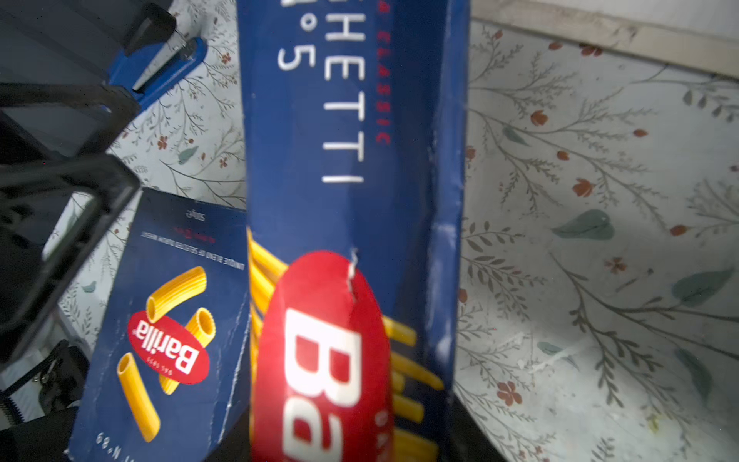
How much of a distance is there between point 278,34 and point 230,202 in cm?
24.3

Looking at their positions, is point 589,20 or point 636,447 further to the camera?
point 589,20

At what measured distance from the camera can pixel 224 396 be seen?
15.6 centimetres

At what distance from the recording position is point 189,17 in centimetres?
35.1

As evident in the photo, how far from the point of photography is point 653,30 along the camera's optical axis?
0.564 ft

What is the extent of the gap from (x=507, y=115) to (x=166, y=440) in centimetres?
31.9

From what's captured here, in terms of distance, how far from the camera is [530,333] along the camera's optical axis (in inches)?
6.71

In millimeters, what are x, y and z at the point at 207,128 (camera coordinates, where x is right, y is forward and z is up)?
(-175, 304, 106)

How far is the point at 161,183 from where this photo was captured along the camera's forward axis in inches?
12.34

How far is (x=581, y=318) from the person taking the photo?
0.163 m

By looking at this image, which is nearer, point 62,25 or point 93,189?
point 93,189

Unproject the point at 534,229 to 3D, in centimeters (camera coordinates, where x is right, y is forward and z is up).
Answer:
(12.4, 17.9, -0.3)

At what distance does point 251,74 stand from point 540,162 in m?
0.200

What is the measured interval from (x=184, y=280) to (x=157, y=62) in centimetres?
28.7

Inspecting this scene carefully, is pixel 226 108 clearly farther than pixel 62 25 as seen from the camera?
No

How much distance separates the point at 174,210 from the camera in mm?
194

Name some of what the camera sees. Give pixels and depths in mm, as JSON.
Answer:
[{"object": "wide rigatoni box", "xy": [160, 340], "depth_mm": 182}, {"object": "long narrow Barilla spaghetti box", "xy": [351, 160], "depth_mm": 55}]

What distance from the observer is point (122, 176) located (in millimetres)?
99
